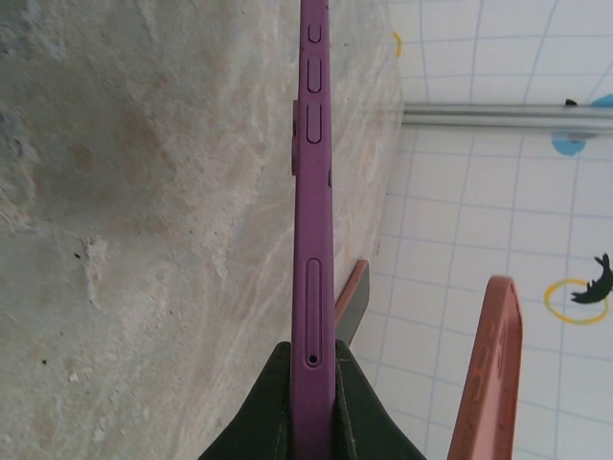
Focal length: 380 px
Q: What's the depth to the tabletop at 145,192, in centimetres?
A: It's roughly 14.6 cm from the lens.
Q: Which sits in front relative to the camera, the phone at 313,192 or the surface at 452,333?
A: I'd say the phone at 313,192.
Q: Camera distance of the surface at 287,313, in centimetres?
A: Close to 29.4 cm.
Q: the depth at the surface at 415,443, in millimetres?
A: 573 mm from the camera.
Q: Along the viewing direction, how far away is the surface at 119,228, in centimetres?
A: Estimated at 13.7 cm.
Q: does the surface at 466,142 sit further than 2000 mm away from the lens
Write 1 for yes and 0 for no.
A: 0
